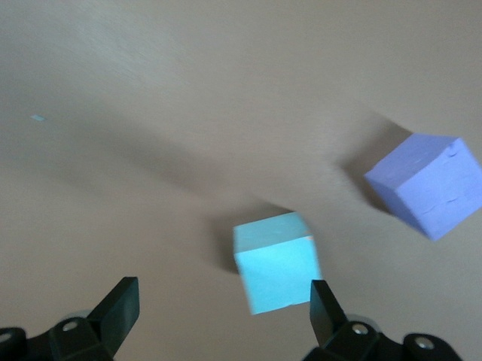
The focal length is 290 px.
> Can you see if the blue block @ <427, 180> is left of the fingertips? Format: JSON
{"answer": false}
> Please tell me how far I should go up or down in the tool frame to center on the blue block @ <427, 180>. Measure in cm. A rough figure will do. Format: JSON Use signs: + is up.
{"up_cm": 6}
